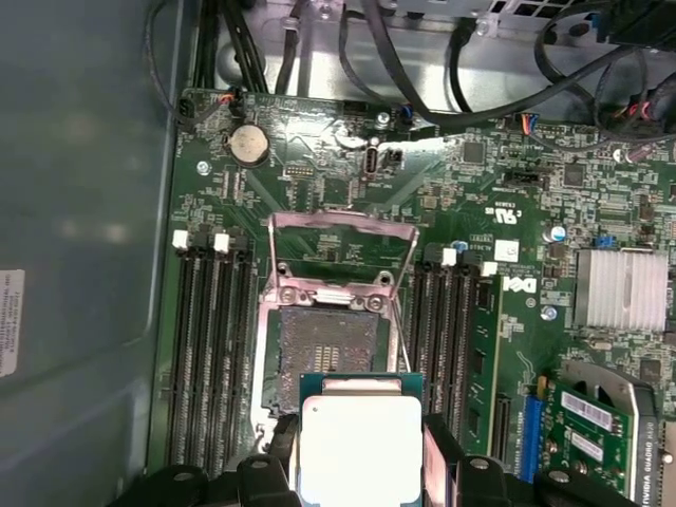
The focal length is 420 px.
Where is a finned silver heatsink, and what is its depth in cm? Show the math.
Pixel: (620, 295)
Edges: (577, 287), (666, 292)
Apparent size = sqrt((666 - 577)^2 + (292 - 287)^2) = 89 px
True size ≈ 4.6 cm
Depth = focal length * true size / apparent size = 420 * 4.6 / 89 = 21.7 cm
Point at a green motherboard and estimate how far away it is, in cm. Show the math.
Pixel: (487, 195)
Edges: (164, 278), (668, 316)
Apparent size = sqrt((668 - 164)^2 + (316 - 278)^2) = 505 px
True size ≈ 27.1 cm
Depth = focal length * true size / apparent size = 420 * 27.1 / 505 = 22.5 cm
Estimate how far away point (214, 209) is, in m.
0.226
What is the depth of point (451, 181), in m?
0.232
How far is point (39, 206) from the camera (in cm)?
12.4
